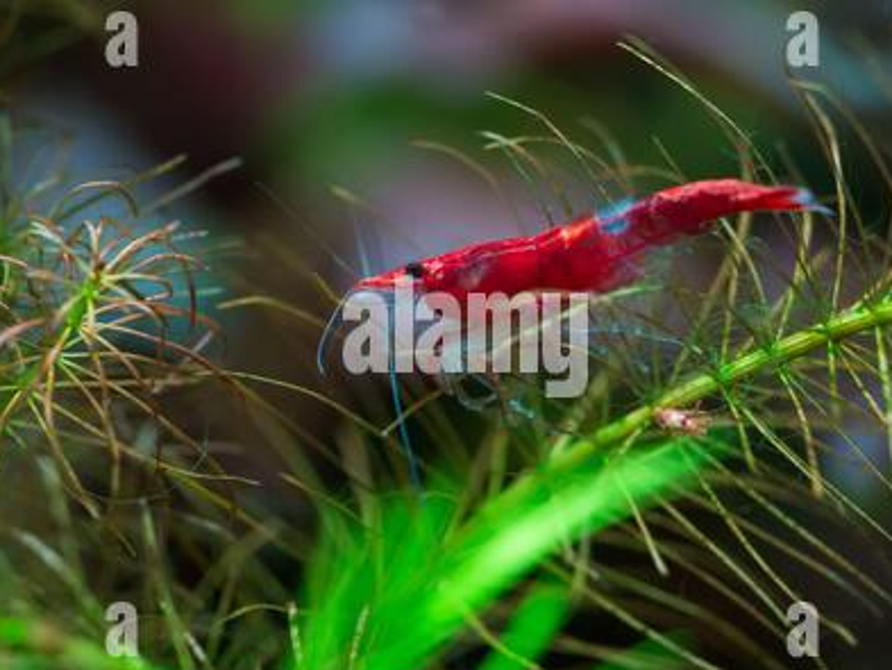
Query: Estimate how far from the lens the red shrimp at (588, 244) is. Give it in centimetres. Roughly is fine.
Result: 9cm.
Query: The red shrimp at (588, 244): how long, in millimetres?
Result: 23mm.
